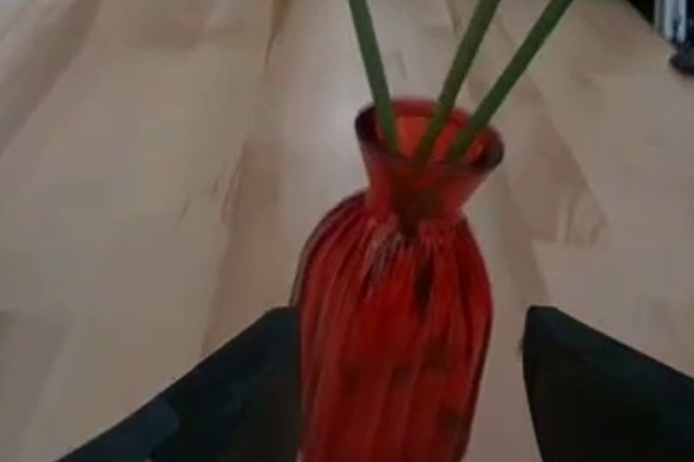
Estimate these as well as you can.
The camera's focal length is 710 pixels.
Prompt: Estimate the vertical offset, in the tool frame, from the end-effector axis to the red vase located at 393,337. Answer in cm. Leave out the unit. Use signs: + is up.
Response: -3.2

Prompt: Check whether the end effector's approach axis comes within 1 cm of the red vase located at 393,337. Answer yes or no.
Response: no

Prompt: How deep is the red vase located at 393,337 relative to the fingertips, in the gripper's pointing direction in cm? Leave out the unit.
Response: 5.9

